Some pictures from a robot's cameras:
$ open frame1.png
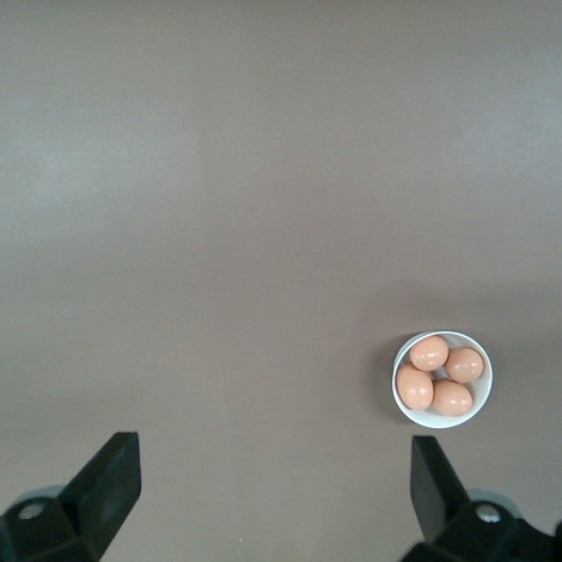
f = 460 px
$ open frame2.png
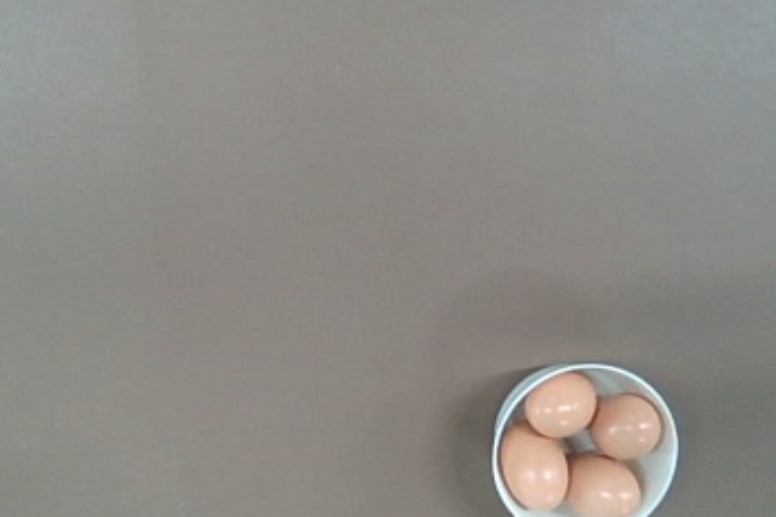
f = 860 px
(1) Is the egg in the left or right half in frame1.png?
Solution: Right
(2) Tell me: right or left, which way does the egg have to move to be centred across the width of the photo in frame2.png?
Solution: Left
